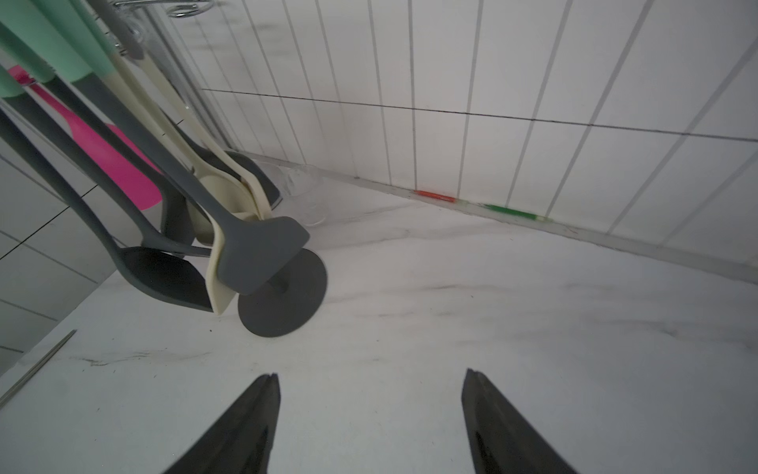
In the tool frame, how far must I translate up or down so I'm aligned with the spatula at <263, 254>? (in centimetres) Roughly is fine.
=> 4 cm down.
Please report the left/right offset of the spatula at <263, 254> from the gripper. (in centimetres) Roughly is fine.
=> 11 cm to the left.
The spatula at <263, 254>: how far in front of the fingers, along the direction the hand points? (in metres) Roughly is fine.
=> 0.16 m.
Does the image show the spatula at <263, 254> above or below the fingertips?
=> Above.
